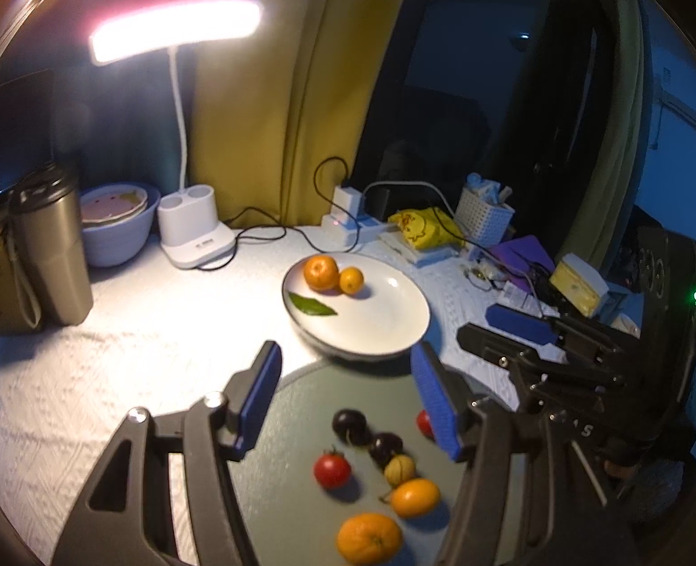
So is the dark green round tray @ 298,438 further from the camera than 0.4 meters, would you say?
no
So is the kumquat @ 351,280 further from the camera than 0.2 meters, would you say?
yes
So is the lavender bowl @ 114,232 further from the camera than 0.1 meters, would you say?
yes
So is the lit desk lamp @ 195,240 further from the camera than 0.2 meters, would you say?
yes
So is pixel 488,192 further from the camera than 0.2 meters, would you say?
yes
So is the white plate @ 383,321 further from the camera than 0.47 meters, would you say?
no
